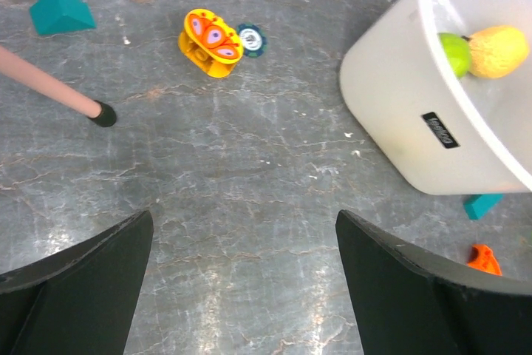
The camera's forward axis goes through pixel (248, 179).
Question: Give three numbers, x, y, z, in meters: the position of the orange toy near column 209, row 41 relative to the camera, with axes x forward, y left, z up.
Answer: (0.305, 0.037, 0.132)

